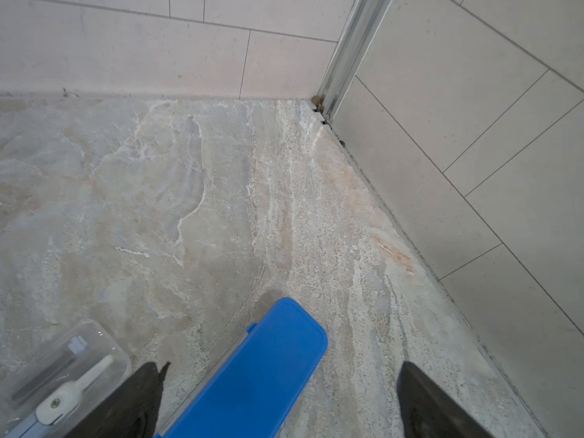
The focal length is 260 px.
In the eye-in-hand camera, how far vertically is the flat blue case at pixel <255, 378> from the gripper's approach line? down: 7.8 cm
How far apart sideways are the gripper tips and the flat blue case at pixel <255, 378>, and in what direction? left: 1.5 cm
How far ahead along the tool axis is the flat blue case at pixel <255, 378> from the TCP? 5.0 cm
